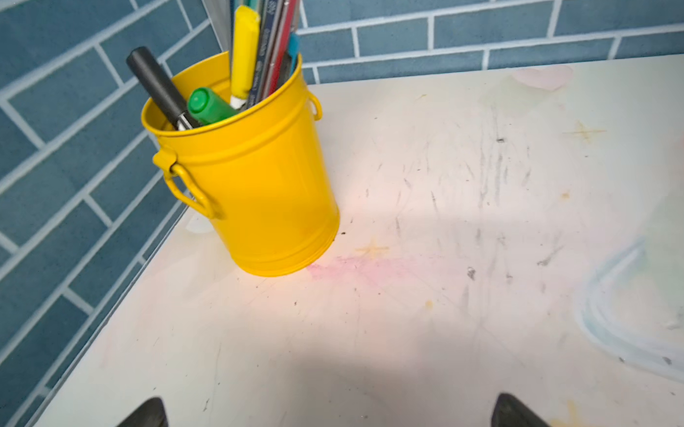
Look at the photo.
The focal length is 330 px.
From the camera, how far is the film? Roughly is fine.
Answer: Can't see any film.
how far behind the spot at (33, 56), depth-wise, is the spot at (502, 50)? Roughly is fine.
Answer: About 15 centimetres.
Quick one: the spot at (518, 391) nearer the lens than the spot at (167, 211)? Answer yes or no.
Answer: Yes.
